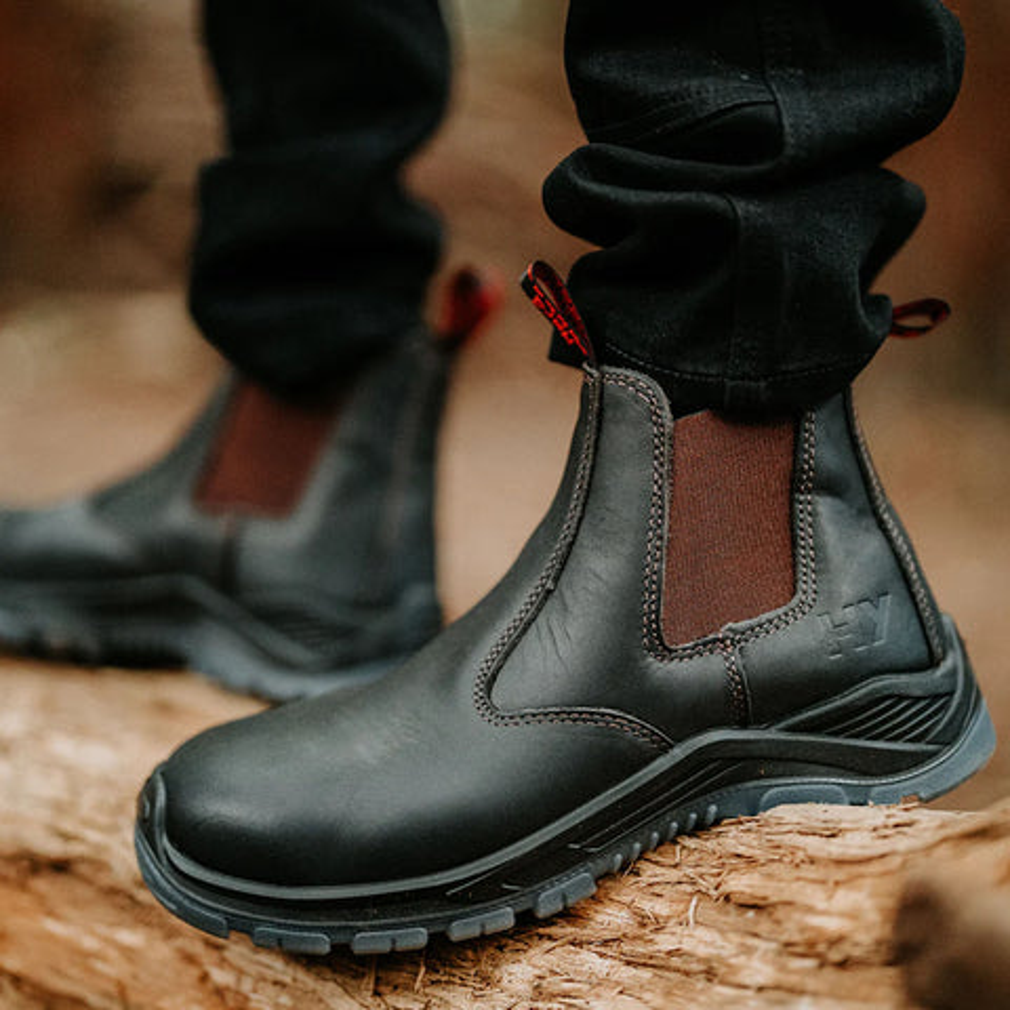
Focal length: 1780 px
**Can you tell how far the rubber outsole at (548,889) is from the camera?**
0.600 m

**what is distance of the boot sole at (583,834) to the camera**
0.603 m

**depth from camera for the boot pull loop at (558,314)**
0.609 m

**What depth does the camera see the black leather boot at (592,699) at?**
0.605 m

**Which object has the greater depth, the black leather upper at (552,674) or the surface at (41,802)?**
The surface at (41,802)

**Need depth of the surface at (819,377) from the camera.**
0.602 m

